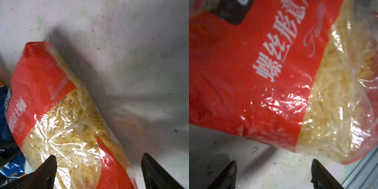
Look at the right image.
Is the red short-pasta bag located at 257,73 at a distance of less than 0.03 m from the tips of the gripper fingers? no
